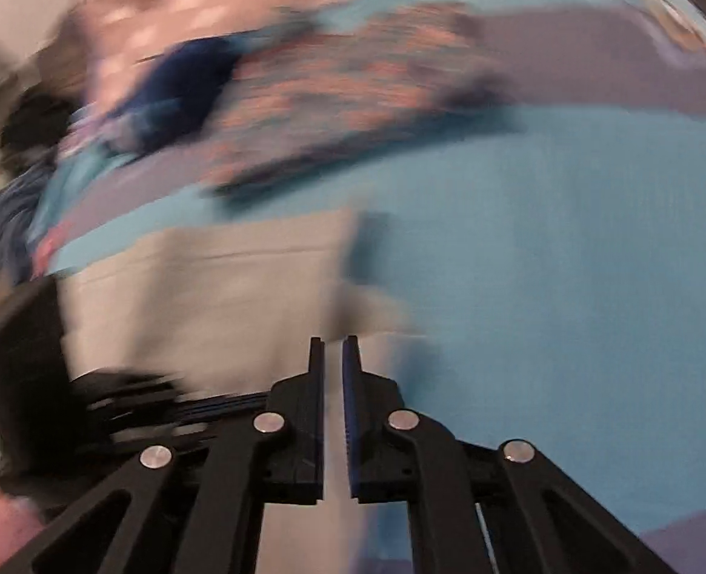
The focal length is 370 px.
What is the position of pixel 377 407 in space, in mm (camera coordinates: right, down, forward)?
(7, 32, 94)

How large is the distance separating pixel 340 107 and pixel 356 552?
0.824 ft

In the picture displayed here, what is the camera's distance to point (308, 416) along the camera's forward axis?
89 millimetres

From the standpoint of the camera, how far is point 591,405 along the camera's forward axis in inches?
5.42

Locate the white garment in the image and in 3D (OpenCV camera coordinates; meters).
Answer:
[217,283], at (-0.085, -0.001, 0.224)

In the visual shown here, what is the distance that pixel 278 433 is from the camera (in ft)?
0.256

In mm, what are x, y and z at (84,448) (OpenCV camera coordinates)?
(-131, 85, 138)

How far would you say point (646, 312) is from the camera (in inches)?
5.68

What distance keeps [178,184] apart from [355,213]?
7.88 inches

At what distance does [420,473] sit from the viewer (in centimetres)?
6.9

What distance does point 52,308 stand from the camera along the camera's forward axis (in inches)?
5.62

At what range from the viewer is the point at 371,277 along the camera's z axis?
7.73 inches

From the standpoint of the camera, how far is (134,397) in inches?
7.12

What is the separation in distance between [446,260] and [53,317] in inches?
8.04

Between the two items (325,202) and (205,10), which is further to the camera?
(205,10)

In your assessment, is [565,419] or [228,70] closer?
[565,419]

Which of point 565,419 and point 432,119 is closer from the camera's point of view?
point 565,419

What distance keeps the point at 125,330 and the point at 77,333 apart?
108 mm
